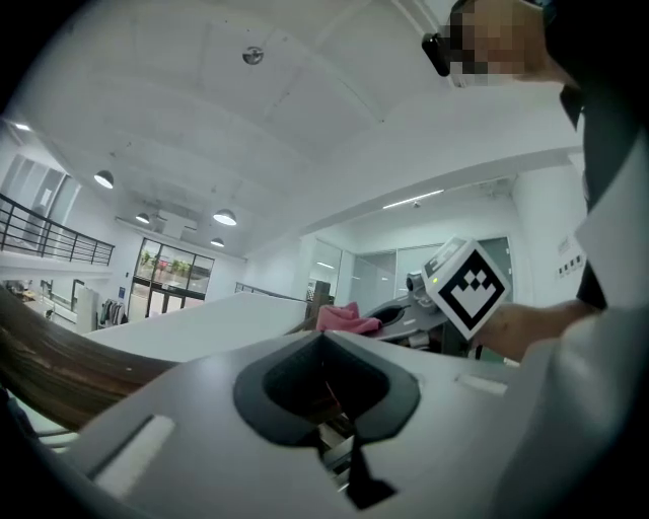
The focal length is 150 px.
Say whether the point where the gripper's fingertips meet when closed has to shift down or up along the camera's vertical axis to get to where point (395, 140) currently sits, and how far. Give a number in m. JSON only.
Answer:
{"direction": "up", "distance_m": 1.364}

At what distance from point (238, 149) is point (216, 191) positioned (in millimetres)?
1726

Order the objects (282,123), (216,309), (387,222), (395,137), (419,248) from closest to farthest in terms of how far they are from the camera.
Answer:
1. (216,309)
2. (395,137)
3. (282,123)
4. (419,248)
5. (387,222)

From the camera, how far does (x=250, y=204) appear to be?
4071mm

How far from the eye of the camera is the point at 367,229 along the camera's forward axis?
3.660 metres

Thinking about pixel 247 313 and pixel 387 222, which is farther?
pixel 387 222

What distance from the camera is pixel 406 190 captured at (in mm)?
1192

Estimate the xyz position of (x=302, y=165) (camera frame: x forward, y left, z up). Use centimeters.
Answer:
(274.5, 35.6, 183.8)

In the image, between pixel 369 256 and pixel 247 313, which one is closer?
pixel 247 313

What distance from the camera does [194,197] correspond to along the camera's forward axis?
361.8 centimetres

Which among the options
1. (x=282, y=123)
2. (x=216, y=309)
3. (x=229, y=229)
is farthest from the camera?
(x=229, y=229)

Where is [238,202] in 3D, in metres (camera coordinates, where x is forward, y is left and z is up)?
(3.975, 2.363, 1.632)

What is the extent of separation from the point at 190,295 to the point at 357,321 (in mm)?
7198

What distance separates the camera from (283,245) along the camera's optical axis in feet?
11.362

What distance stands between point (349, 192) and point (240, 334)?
1905 mm

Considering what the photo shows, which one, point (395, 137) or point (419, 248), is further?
point (419, 248)

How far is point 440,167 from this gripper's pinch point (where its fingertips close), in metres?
1.471

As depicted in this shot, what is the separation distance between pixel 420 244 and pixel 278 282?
2978 mm

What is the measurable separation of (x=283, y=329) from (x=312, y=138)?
2.851m

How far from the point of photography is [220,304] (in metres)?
1.185

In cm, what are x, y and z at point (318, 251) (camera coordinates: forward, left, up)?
(328.1, 4.1, 14.5)

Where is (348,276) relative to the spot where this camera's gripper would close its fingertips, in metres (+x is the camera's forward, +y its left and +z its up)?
(3.529, -0.655, -0.372)

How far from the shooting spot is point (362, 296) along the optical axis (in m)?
3.340

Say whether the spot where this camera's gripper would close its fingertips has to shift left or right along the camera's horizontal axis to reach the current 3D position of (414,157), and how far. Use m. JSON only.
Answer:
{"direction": "right", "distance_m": 0.857}

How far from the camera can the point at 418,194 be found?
1.201 metres

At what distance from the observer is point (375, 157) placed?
1.522m

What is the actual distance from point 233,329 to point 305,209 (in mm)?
1994
